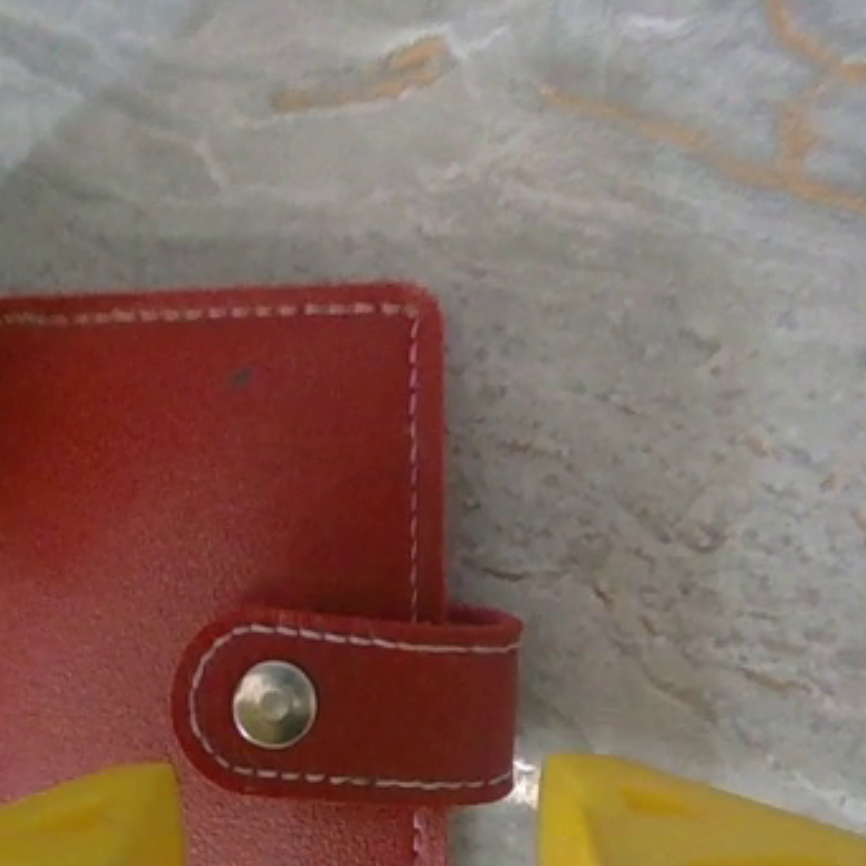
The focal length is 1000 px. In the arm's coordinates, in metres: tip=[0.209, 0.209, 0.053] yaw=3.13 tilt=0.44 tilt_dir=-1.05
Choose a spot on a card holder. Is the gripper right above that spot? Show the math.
Card holder: at (143, 455)
Spot straight below the gripper: (397, 734)
Gap right in the image: about -0.032 m
Gap up in the image: about 0.031 m
Image right, in the arm's axes = (cos(yaw), sin(yaw)) = (cos(3.13), sin(3.13)) = (-1.000, 0.012)
Image up, in the arm's axes = (-sin(yaw), cos(yaw)) = (-0.012, -1.000)
Move = gap right * image right + gap up * image up = -0.032 * (-1.000, 0.012) + 0.031 * (-0.012, -1.000) = (0.032, -0.031) m
New position = tip + move = (0.209, 0.209) + (0.032, -0.031) = (0.241, 0.178) m
Length of the move = sqrt(0.032^2 + (-0.031)^2) = 0.045 m
Lined up (within 0.02 m)? 0.045 >= 0.02, so no
